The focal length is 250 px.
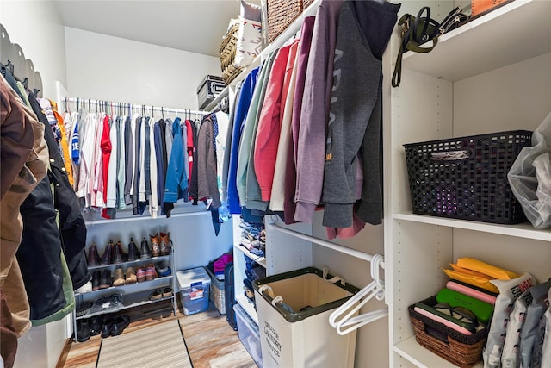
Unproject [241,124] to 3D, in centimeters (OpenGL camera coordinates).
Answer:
(-16, 27, -114)

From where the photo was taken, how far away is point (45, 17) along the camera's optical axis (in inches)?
66.9

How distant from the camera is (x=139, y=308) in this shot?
2426 mm

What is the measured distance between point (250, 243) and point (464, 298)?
4.08ft

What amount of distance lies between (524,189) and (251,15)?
1.66m

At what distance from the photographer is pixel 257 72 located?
110cm

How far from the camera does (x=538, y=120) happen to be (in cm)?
74

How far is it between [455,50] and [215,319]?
249cm

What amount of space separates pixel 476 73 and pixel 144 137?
6.74 feet

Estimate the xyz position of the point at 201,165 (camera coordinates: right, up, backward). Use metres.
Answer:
(-0.54, 0.14, -1.83)

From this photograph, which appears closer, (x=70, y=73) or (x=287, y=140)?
(x=287, y=140)

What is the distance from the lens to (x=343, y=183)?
26.9 inches

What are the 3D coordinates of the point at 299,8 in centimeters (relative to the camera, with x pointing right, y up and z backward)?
(11, 81, -114)

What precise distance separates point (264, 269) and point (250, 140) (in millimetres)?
1063

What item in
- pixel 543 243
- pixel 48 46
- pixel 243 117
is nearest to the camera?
pixel 543 243

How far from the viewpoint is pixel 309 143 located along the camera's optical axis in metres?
0.72

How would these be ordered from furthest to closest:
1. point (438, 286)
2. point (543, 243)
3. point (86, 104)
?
point (86, 104) → point (438, 286) → point (543, 243)

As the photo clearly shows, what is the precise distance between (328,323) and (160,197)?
5.01 feet

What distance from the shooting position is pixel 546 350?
0.57 metres

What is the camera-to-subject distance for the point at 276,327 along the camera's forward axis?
1094 mm

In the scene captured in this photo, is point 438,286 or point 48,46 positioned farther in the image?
point 48,46

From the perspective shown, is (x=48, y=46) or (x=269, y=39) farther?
(x=48, y=46)

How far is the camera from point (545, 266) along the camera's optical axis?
0.73 meters
